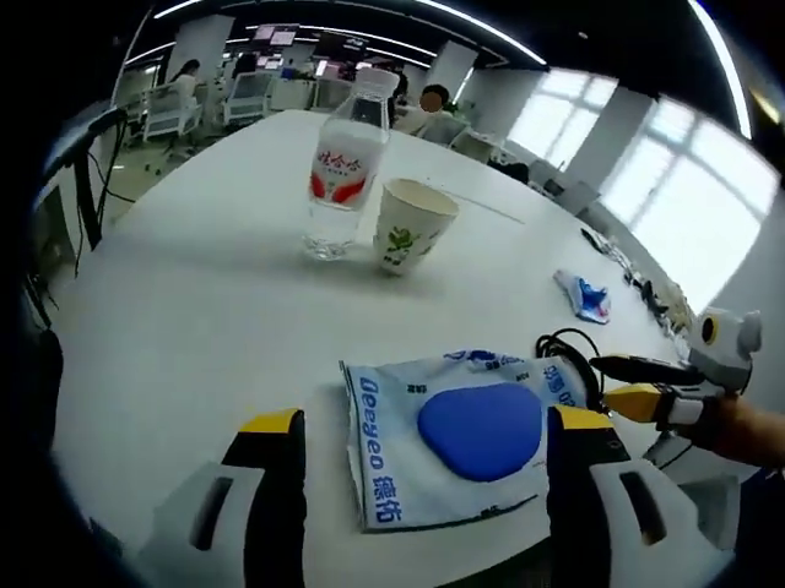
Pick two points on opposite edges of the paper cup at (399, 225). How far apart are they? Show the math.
True size ≈ 5.7 cm
Opposite edges: (379, 216), (436, 241)
Size in pixels = √((436 - 379)² + (241 - 216)²) = 62 px
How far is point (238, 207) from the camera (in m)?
0.238
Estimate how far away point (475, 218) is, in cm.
46.8
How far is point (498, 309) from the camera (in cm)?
29.4
